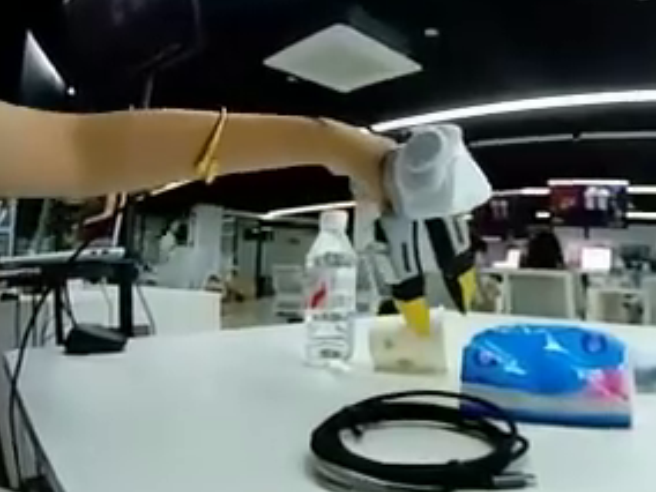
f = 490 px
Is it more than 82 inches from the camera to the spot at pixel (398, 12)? yes
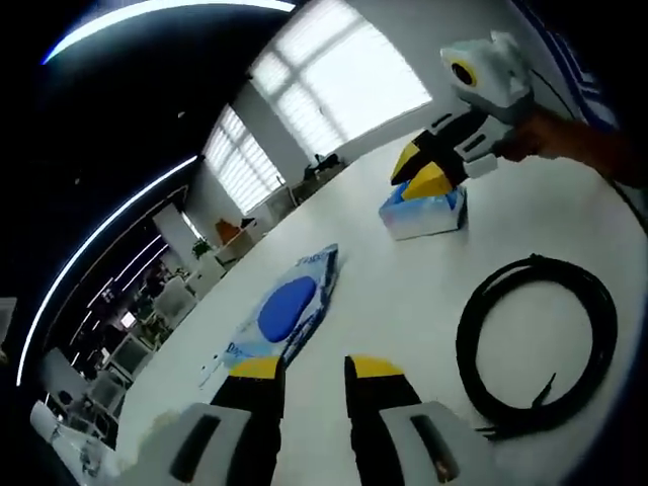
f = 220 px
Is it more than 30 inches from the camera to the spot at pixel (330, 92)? yes
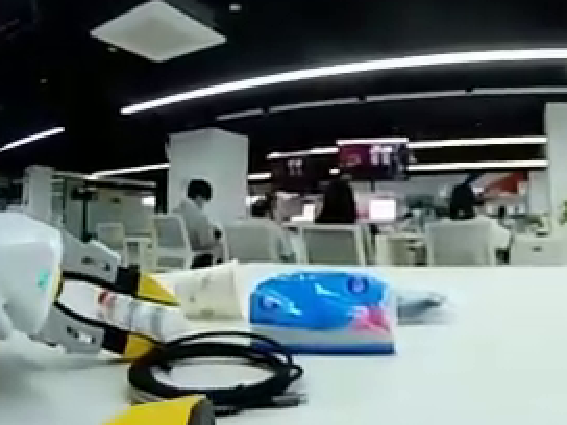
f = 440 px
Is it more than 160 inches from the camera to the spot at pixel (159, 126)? yes
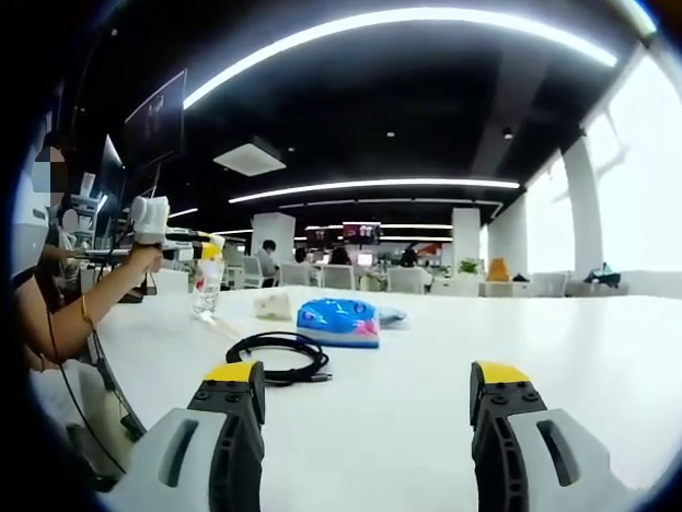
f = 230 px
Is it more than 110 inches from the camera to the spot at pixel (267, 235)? yes
